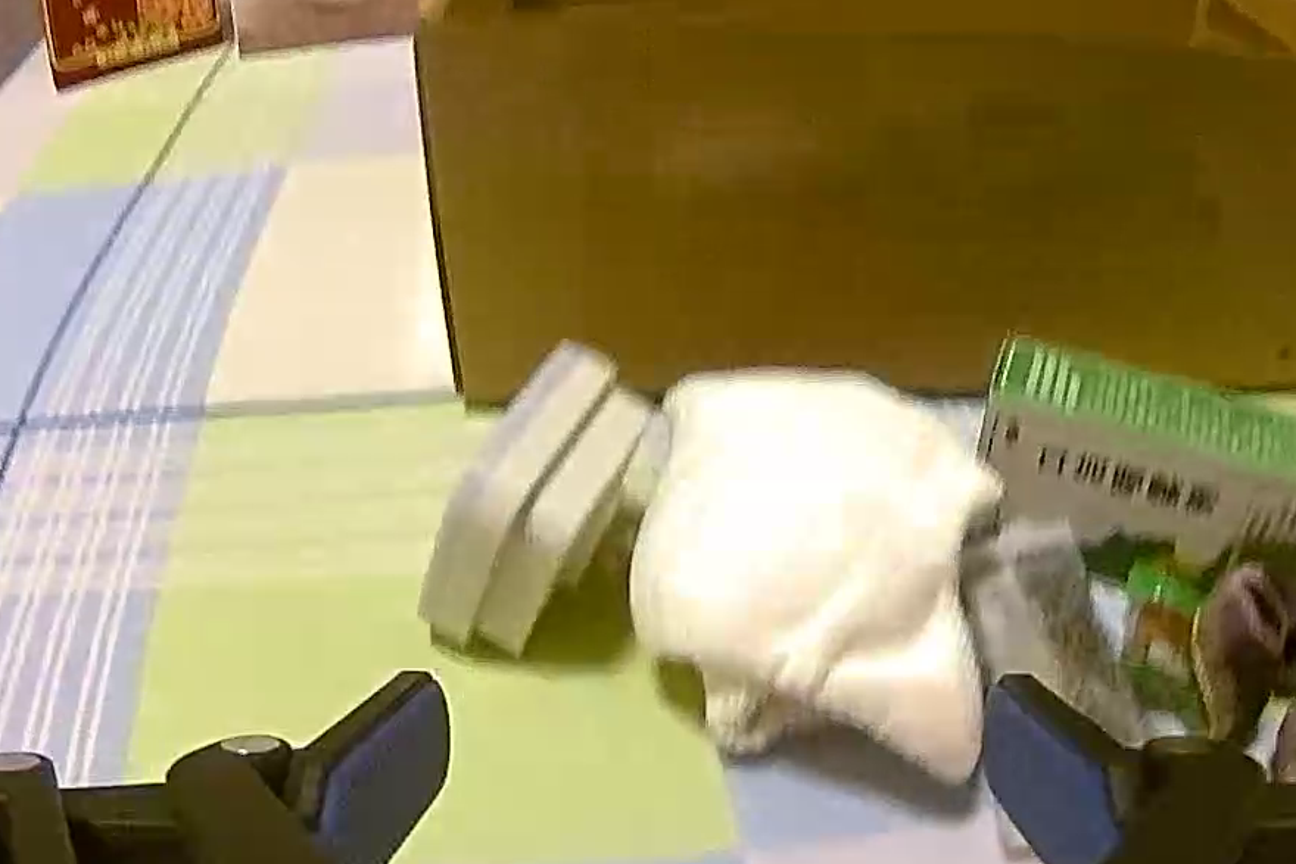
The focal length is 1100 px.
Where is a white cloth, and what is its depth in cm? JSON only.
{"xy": [809, 517], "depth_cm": 24.6}
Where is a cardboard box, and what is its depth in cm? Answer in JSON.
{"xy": [809, 112], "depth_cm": 28.7}
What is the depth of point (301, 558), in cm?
29.6
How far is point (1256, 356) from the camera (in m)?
0.358
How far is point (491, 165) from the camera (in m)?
0.291
